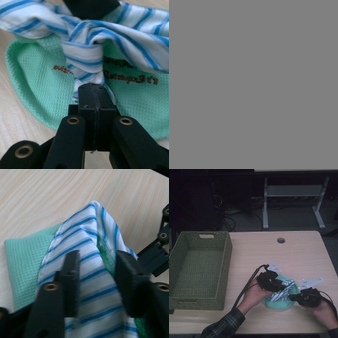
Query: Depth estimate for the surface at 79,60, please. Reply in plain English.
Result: 110 millimeters from the camera.
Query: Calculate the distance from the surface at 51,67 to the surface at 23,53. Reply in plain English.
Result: 36 millimeters
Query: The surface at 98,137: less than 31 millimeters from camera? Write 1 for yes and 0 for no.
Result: 0
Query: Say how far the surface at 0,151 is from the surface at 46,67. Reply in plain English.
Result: Somewhere around 85 millimeters.
